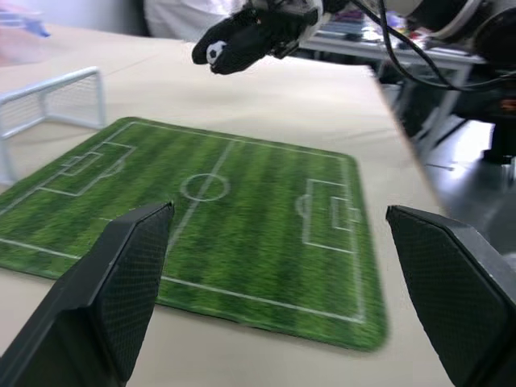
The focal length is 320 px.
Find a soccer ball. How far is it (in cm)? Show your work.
Pixel: (215, 48)
Edges: (207, 60), (220, 41)
Span in pixels = √((220 − 207)² + (60 − 41)²) = 23 px
Physical span ≈ 2.0 cm
Distance = focal length × physical span ÷ span in pixels = 320 × 2.0 ÷ 23 = 27.8 cm
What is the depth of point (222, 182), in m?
0.242
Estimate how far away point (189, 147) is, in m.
0.287
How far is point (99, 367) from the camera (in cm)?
6.3
